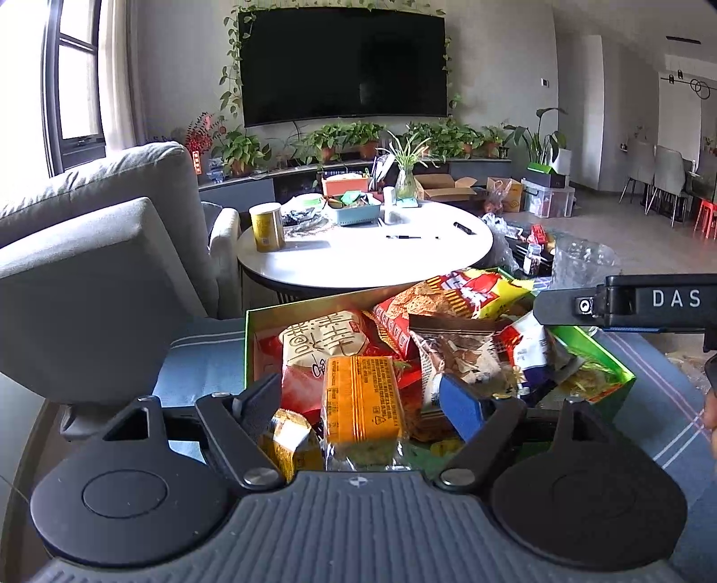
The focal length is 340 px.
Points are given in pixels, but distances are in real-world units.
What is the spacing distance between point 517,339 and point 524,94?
11.094ft

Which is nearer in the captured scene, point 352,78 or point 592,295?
point 592,295

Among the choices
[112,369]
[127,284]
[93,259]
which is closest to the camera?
[93,259]

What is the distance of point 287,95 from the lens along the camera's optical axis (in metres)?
2.040

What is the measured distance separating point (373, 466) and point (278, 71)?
8.255 ft

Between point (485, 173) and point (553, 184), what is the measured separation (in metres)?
0.591

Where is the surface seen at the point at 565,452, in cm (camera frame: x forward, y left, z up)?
(6.0, -4.7, -3.5)

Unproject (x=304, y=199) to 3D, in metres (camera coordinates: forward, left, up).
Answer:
(1.134, 0.190, 0.352)

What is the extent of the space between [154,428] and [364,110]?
262.9cm

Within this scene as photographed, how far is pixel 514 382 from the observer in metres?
0.208

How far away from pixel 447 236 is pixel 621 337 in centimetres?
62.2

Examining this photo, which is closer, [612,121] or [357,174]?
[357,174]

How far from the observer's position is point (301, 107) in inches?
83.35

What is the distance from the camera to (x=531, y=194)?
2.432 meters

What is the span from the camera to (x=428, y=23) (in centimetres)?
195.2

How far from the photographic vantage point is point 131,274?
0.356 m

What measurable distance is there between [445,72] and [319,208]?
2115mm

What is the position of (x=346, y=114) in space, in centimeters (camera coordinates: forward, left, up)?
(223.1, 8.8, 138.0)

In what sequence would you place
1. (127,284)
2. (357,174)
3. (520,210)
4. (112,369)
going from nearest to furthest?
(127,284)
(112,369)
(357,174)
(520,210)

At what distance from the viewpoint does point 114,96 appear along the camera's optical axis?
1.350 m

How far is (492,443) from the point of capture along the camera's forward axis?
0.072m

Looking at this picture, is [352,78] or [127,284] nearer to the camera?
[127,284]

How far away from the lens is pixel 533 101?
2.552 meters
